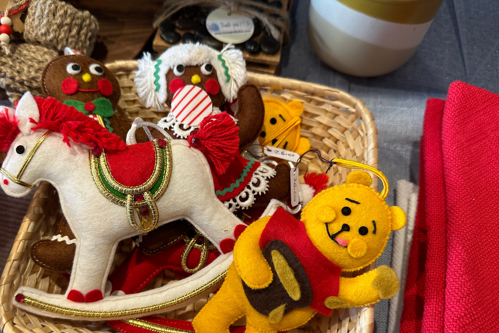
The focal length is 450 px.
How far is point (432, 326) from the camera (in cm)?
22.8
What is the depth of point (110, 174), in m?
0.23
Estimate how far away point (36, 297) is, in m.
0.25
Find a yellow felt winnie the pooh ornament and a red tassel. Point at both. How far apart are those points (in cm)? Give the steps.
Yellow felt winnie the pooh ornament: pixel (302, 268), depth ≈ 21.8 cm
Red tassel: pixel (217, 140), depth ≈ 23.7 cm
Difference in the image plane ≈ 7.7 cm
Depth difference = 23.7 − 21.8 = 1.9 cm
Straight-line distance = √(difference in the image plane² + depth difference²) = √(7.7² + 1.9²) = 7.9 cm
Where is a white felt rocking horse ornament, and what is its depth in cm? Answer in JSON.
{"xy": [107, 201], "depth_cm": 23.0}
